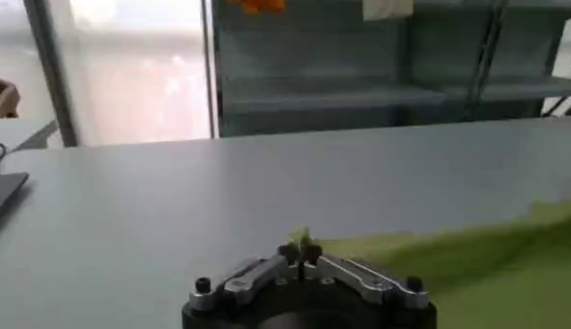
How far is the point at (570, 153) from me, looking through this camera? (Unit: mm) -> About 546 millimeters.
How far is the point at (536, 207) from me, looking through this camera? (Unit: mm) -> About 369 millimeters.
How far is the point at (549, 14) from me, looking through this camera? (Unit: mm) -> About 1718 millimeters.
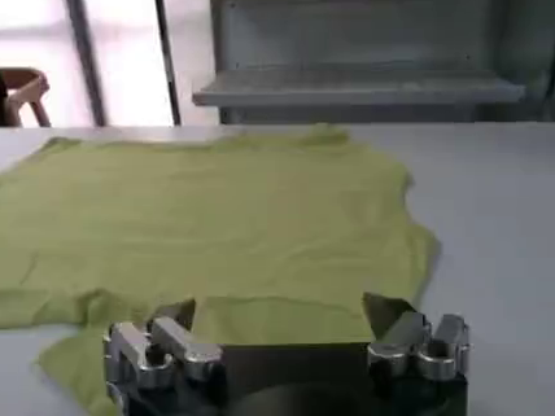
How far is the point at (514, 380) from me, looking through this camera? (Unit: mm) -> About 232 millimeters.
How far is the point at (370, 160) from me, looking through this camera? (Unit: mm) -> About 529 millimeters.
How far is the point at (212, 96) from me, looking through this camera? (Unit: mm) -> About 1255 millimeters.
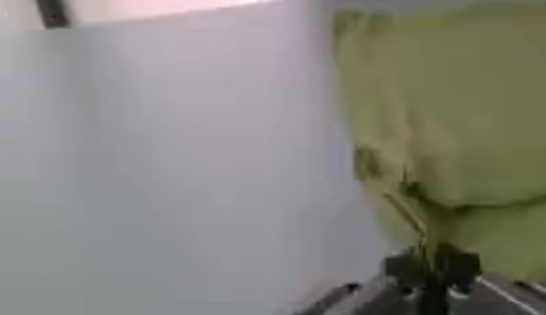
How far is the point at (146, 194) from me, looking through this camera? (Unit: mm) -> About 308 millimeters.
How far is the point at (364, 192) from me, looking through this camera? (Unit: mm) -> About 273 millimeters.
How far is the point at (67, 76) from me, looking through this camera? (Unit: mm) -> About 470 millimeters.
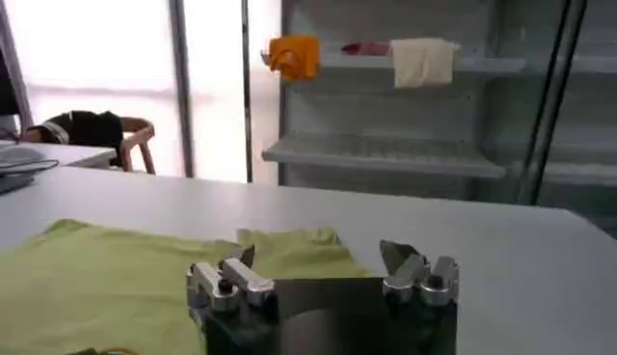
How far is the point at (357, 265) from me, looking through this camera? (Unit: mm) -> About 424 millimeters.
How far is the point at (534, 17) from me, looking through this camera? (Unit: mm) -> About 1024 millimeters.
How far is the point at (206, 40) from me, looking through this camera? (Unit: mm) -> About 1782 millimeters.
